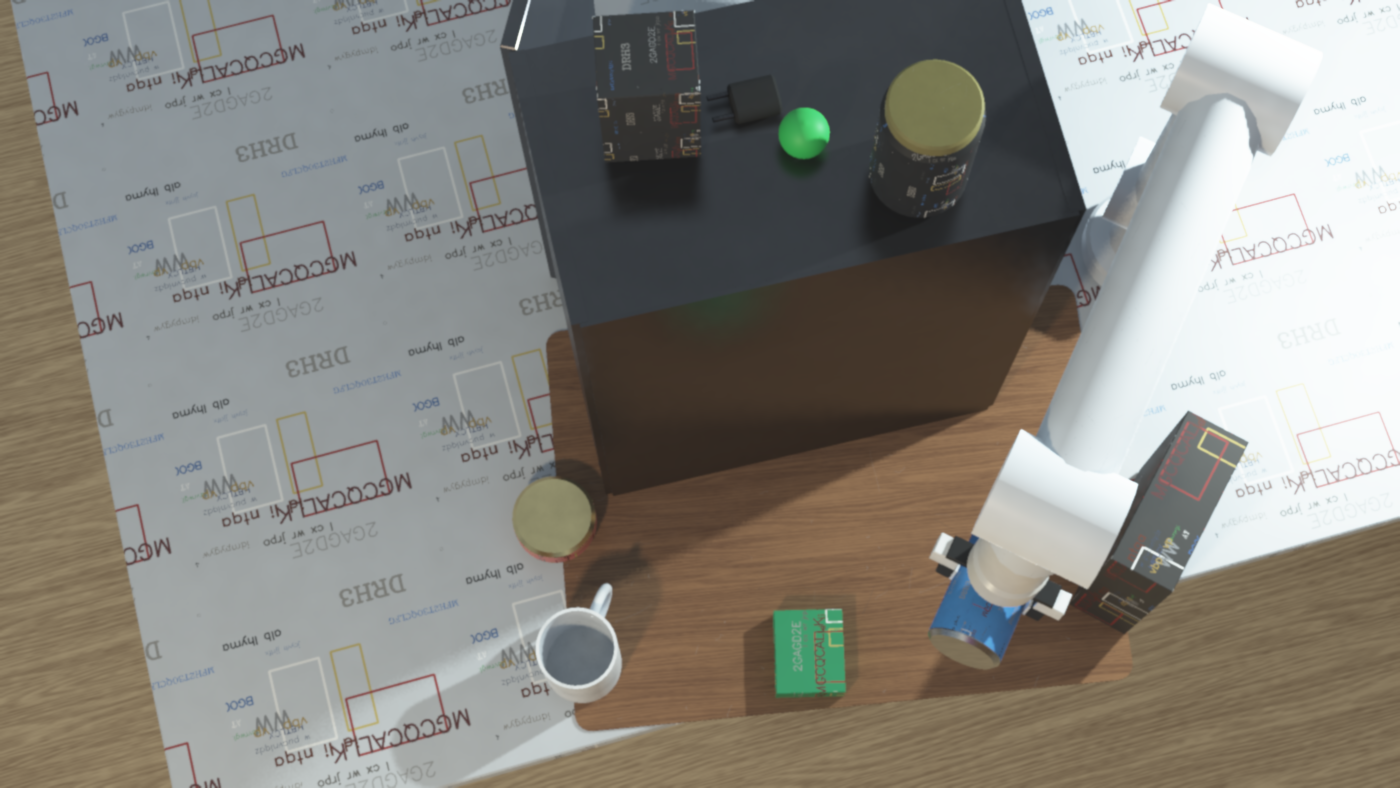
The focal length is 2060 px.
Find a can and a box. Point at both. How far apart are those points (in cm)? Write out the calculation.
Can: pixel (554, 519), depth ≈ 209.0 cm
Box: pixel (648, 85), depth ≈ 152.2 cm
Difference in the image plane ≈ 37.3 cm
Depth difference = 209.0 − 152.2 = 56.8 cm
Straight-line distance = √(difference in the image plane² + depth difference²) = √(37.3² + 56.8²) = 68.0 cm
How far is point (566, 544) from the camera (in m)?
2.083
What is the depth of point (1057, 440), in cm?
154.9
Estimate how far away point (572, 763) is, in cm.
294.8
